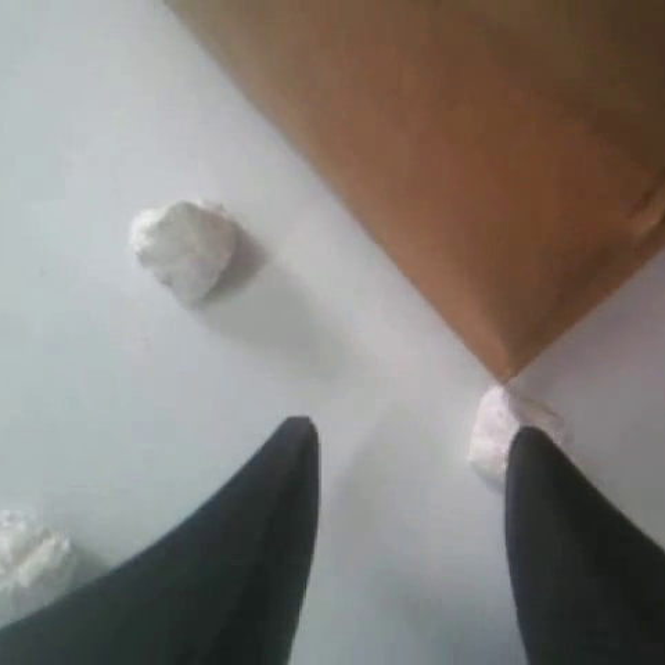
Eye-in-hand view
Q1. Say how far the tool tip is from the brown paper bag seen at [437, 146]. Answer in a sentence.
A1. The brown paper bag is located 5.8 centimetres from the end effector's fingertips.

